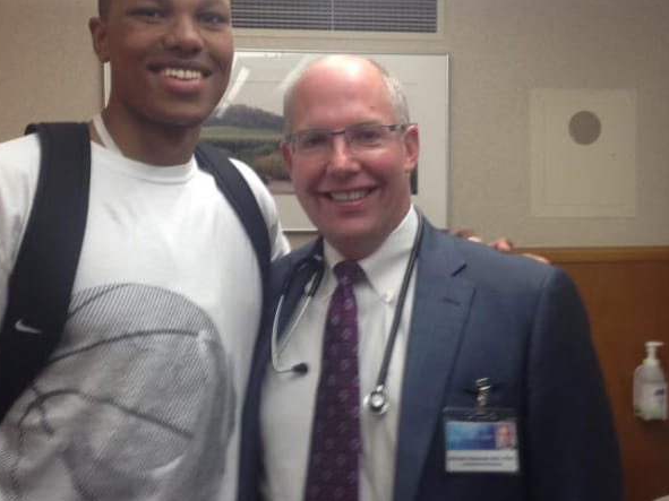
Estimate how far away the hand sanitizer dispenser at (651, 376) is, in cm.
278.9
